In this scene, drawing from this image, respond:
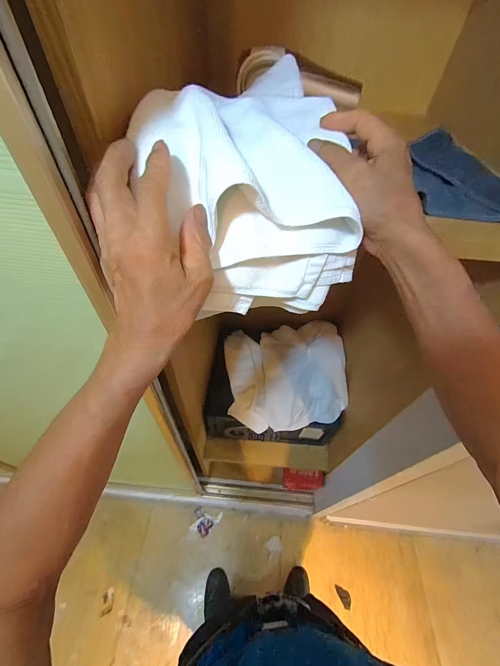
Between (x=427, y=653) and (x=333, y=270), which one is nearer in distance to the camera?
(x=333, y=270)

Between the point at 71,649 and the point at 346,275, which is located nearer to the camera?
the point at 346,275

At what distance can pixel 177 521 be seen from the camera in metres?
1.122

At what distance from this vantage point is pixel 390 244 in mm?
234

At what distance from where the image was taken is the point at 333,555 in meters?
1.083

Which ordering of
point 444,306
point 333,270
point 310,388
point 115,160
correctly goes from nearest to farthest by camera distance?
point 115,160, point 444,306, point 333,270, point 310,388

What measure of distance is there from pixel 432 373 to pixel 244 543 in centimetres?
115.8

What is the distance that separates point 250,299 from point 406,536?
135.7 cm

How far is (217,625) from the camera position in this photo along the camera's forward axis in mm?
542

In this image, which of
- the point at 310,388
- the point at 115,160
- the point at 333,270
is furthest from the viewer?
the point at 310,388

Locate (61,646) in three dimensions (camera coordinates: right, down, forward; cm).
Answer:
(-58.4, 97.6, 85.6)

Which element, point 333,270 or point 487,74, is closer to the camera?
point 333,270

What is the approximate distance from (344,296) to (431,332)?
734 millimetres

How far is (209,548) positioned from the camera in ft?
3.522

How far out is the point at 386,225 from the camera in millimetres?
224

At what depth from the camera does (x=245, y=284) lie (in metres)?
0.256

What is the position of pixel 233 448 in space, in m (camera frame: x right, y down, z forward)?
(-0.058, 0.407, 0.973)

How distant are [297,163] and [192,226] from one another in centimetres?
10.1

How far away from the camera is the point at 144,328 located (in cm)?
19.8

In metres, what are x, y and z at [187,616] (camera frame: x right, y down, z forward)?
(-0.216, 0.976, 0.949)

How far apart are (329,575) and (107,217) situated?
53.97 inches

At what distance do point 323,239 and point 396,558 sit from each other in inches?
54.32

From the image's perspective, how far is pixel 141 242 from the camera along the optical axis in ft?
0.575
